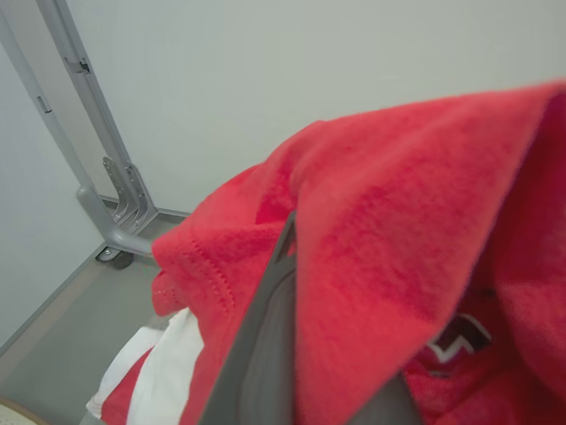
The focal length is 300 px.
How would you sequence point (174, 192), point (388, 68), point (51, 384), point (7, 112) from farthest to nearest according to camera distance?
point (174, 192)
point (51, 384)
point (7, 112)
point (388, 68)

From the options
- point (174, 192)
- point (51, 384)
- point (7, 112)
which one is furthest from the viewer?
point (174, 192)

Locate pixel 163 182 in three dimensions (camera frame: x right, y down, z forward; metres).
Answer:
(-0.335, -0.085, 0.854)

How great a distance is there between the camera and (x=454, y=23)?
1.369 ft

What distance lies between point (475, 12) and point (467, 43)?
0.143ft

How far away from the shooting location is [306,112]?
0.585 m

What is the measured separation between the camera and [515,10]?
38.2 cm

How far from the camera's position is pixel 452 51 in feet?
1.446

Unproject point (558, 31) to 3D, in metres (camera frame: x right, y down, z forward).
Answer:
(0.403, -0.265, 0.380)

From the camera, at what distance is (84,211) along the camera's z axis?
754 mm

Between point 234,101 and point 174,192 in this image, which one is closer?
point 234,101

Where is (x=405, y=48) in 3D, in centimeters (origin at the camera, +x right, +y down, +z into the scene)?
(20.0, -26.9, 46.0)

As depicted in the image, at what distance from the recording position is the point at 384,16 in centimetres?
43.9

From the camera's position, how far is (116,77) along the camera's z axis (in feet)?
2.176

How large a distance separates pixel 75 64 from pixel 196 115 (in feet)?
0.940

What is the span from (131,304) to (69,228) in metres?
0.234

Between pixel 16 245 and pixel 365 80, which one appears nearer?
pixel 365 80

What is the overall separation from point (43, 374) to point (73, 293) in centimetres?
20.5

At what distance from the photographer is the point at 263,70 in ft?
1.823

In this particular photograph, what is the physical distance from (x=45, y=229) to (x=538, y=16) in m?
0.992

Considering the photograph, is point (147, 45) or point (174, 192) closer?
point (147, 45)

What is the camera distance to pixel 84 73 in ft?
2.202

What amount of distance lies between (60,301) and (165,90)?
60.2 cm
